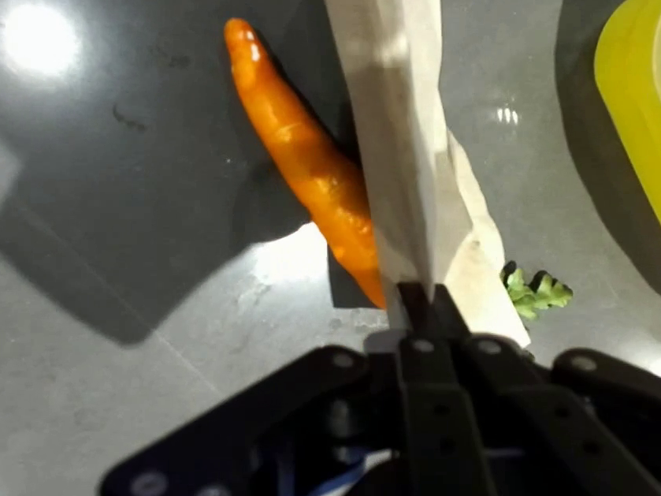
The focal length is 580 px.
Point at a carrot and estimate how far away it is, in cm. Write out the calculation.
Pixel: (322, 175)
Edge pixels: (284, 178), (335, 145)
Span in pixels = sqrt((335 - 284)^2 + (178 - 145)^2) = 61 px
Physical span: about 2.5 cm
Depth = focal length * physical span / span in pixels = 580 * 2.5 / 61 = 23.8 cm
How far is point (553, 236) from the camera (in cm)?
28.2
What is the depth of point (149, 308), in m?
0.265
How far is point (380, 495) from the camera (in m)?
0.087
